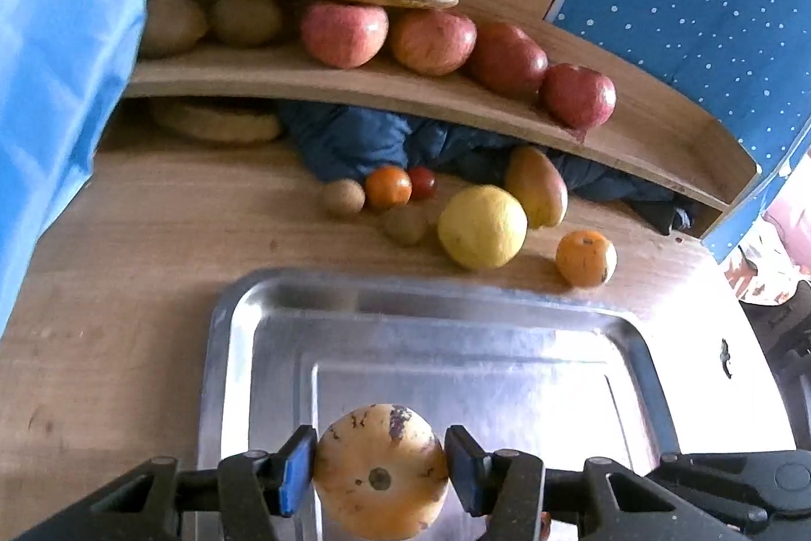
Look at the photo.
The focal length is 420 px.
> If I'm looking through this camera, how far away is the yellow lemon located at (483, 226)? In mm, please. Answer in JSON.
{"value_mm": 251}
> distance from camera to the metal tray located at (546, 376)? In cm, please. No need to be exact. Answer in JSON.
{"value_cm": 26}
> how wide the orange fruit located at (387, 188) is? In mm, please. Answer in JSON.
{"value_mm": 32}
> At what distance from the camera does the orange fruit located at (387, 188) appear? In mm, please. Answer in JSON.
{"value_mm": 276}
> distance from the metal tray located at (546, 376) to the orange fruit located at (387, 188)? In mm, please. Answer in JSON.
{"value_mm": 163}
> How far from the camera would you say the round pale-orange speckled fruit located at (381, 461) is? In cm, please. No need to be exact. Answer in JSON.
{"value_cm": 12}
